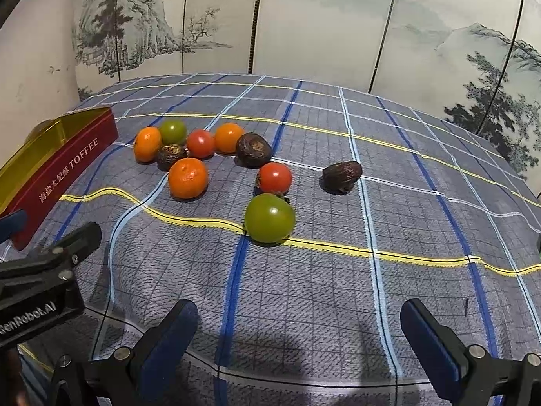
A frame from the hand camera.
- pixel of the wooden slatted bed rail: Wooden slatted bed rail not found
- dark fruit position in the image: (341,175)
